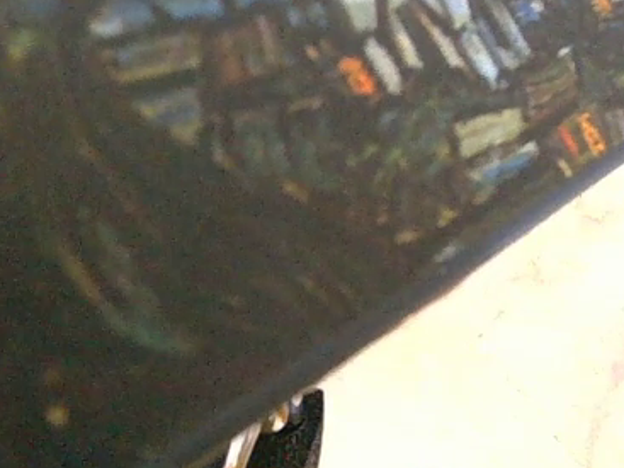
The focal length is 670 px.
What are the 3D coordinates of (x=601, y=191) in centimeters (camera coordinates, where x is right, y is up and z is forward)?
(8.5, 1.2, 19.9)

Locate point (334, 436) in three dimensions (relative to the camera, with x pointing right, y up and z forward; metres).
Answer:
(0.004, -0.036, 0.118)

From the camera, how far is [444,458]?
0.130 m

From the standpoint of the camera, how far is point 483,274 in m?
0.156

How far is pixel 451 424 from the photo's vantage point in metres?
0.134

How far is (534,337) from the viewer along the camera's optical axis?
159 millimetres

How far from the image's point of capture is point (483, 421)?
0.140 m

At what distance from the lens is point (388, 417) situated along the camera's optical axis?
0.126m

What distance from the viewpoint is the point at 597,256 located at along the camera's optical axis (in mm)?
186

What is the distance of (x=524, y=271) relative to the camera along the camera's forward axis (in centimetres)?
16.5

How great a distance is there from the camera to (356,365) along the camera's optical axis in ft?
0.413
